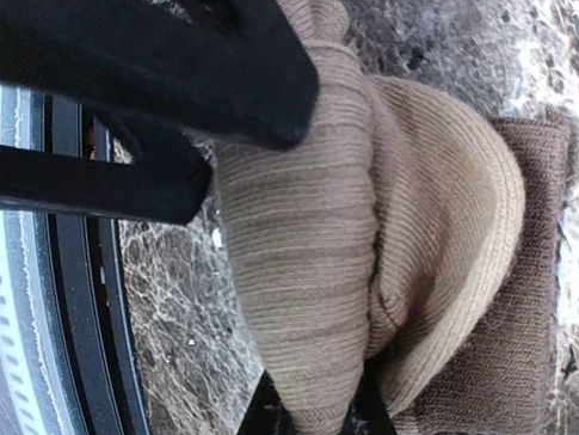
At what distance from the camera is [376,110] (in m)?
0.077

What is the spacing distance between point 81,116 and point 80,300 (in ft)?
0.228

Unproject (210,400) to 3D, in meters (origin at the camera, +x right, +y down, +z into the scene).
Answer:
(-0.025, 0.056, 0.116)

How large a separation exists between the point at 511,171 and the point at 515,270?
0.074 ft

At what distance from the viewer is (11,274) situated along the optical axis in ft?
0.539

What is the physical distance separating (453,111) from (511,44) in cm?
2.3

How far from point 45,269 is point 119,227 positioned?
56 millimetres

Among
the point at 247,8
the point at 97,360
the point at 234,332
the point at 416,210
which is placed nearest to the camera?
the point at 247,8

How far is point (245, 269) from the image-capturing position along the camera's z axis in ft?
0.225

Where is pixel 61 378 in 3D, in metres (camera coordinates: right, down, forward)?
(-0.103, 0.070, 0.155)

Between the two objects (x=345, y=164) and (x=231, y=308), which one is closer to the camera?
(x=345, y=164)

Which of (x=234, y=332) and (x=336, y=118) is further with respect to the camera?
(x=234, y=332)

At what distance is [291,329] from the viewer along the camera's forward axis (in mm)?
63

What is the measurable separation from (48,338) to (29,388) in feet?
0.156

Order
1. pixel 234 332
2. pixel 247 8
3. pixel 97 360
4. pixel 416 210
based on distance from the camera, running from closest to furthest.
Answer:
pixel 247 8 → pixel 416 210 → pixel 234 332 → pixel 97 360

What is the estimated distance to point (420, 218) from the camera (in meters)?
0.073

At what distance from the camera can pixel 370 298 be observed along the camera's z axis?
70 mm

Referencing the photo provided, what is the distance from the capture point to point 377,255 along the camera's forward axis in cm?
7.1

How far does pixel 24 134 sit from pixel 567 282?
197 millimetres

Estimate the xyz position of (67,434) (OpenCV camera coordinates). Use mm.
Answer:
(-108, 101, 157)

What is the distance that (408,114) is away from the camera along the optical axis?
7.7 cm

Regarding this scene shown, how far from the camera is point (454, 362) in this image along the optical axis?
0.260 feet

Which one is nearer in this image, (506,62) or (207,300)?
(506,62)
